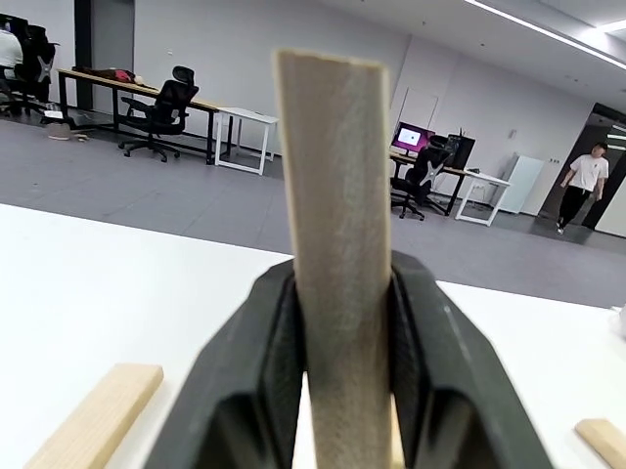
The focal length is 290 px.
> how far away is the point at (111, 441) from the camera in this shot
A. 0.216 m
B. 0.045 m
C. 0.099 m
A
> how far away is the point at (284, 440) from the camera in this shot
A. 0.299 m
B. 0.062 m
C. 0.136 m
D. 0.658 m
B
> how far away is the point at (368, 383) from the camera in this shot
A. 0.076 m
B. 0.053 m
A
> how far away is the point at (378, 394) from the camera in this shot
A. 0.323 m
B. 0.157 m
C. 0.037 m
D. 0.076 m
D
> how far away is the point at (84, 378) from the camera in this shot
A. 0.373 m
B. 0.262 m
B
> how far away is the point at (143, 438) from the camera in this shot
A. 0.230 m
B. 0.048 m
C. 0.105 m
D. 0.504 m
A
